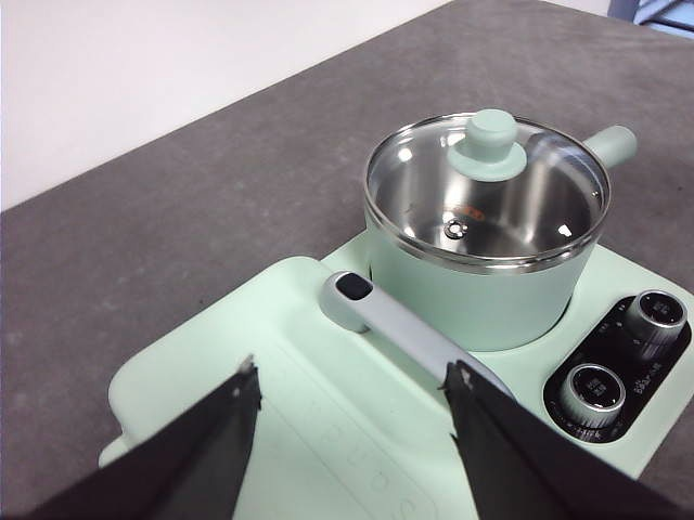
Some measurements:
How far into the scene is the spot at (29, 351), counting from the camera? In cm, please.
43.1 cm
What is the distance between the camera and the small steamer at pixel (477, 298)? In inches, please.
11.7 in
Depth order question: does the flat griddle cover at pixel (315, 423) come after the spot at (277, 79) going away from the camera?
No
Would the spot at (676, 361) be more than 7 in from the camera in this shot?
Yes
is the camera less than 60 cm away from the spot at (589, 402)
Yes
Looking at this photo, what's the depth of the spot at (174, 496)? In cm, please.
7.7 cm
